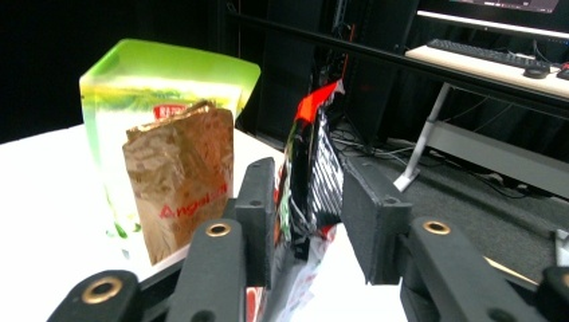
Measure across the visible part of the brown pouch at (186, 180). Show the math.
Physical span ≈ 8.1 cm
Opposite edges: (134, 194), (233, 168)
Apparent span = √((233 - 134)² + (194 - 168)²) = 102 px
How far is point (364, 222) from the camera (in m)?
0.08
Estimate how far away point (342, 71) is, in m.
1.98
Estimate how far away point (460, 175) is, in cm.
185.5
